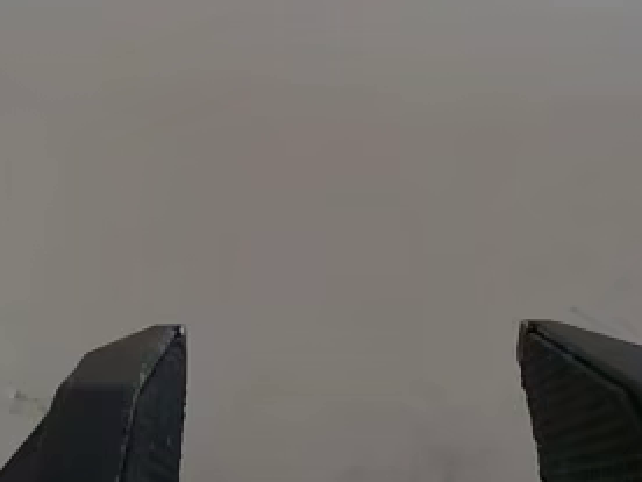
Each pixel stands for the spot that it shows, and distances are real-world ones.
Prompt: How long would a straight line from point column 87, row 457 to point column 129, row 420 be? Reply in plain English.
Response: Straight-line distance, point column 87, row 457 to point column 129, row 420: 5 millimeters.

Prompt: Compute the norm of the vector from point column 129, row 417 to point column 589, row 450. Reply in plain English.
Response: Measured point to point, point column 129, row 417 and point column 589, row 450 are 41 millimeters apart.

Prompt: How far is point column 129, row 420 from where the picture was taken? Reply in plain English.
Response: The range from the camera to point column 129, row 420 is 73 millimeters.

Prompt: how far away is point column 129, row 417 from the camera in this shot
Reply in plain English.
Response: The distance between the camera and point column 129, row 417 comes out to 73 millimeters.

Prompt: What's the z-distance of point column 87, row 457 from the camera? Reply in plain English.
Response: Point column 87, row 457 has a depth from the camera of 69 millimeters.

